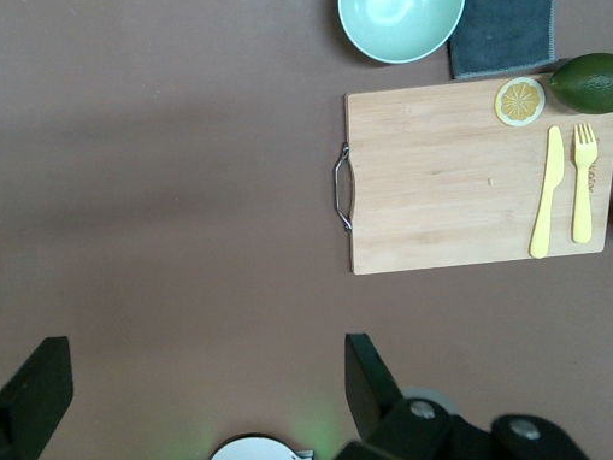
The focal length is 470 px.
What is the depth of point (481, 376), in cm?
66.2
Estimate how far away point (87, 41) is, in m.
0.542
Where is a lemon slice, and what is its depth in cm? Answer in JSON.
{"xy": [519, 101], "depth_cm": 54.9}
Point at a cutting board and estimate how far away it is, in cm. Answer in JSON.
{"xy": [447, 180], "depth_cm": 57.7}
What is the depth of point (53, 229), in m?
0.604
